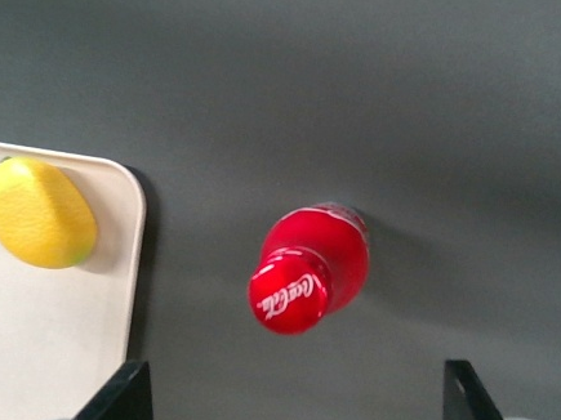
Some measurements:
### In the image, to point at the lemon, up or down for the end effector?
up

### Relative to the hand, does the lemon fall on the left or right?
left

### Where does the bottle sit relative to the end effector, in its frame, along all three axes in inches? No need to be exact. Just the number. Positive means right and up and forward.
0, 1, 1

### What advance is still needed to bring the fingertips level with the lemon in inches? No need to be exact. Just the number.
6

